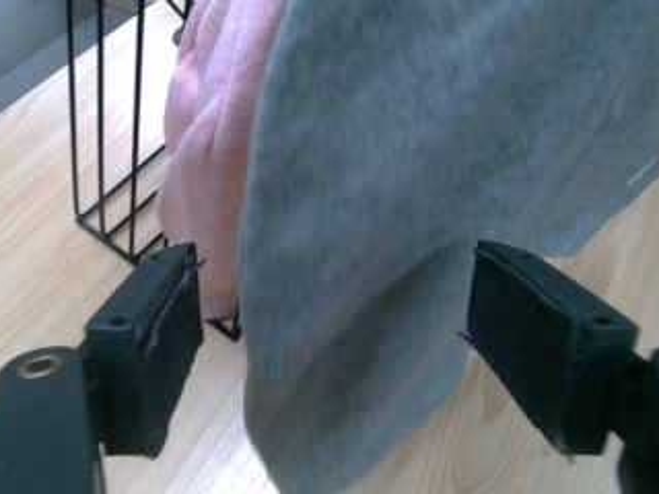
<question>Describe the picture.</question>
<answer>A black two-jawed gripper reaches toward a large grey cloth hanging beside a pink one and a black wire frame, over a pale wood-grain surface.</answer>
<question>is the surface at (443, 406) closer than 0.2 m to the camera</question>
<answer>No</answer>
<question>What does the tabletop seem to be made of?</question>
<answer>Light-coloured wood.</answer>
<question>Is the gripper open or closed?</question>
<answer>Open.</answer>
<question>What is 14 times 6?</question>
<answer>14 times 6 is 84.</answer>
